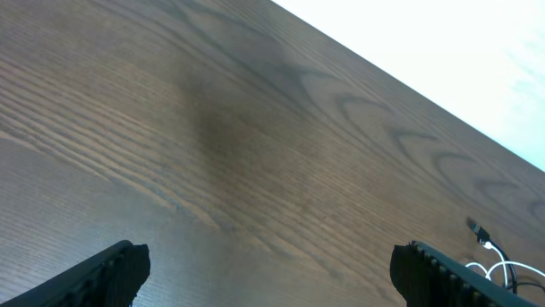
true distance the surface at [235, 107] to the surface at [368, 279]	12 inches.
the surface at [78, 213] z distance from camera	12 inches.
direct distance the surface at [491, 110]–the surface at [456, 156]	4 inches.
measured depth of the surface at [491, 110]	20 inches.
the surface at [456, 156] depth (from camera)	20 inches.
